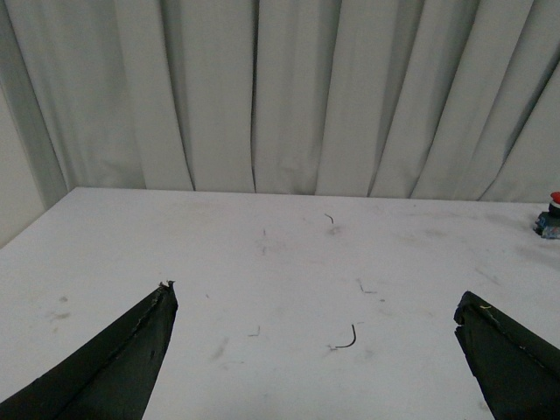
How far does the spot at pixel <161, 398> lie from the point of view of this shot? Answer: It's roughly 13.2 in from the lens.
Okay, how far behind the spot at pixel <102, 309> does the spot at pixel <44, 238> sit? Answer: It's 5.0 in farther away.
The spot at pixel <521, 169> — depth? Answer: About 25.8 in.
